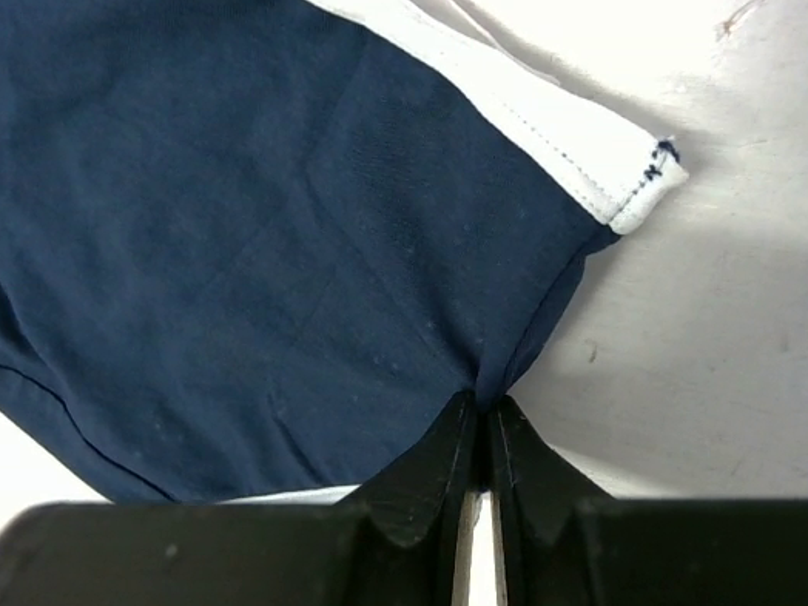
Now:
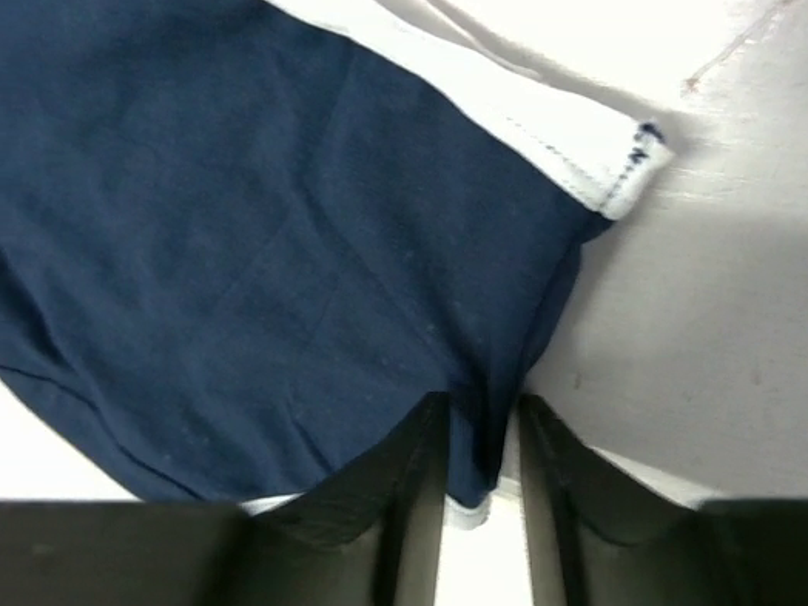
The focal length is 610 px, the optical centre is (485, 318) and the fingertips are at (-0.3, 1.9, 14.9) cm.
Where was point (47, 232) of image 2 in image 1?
[21, 211]
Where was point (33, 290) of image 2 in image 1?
[0, 274]
